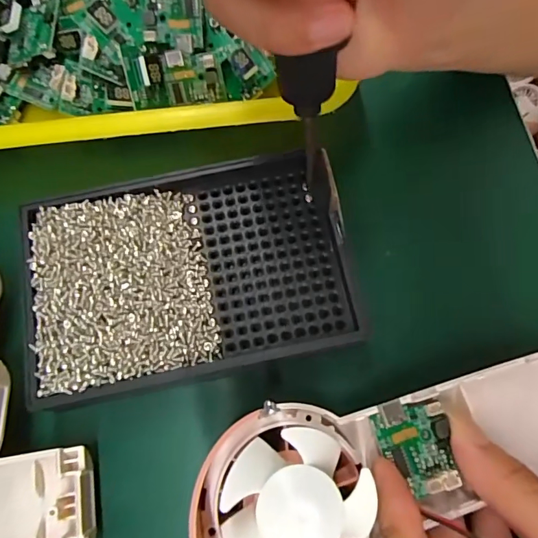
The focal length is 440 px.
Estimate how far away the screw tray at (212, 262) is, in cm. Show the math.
Opposite edges: (26, 304), (346, 236)
Actual size ≈ 14.0 cm
Size in pixels = sqrt((346 - 26)^2 + (304 - 236)^2) = 327 px
Depth = focal length * actual size / size in pixels = 440 * 14.0 / 327 = 18.8 cm
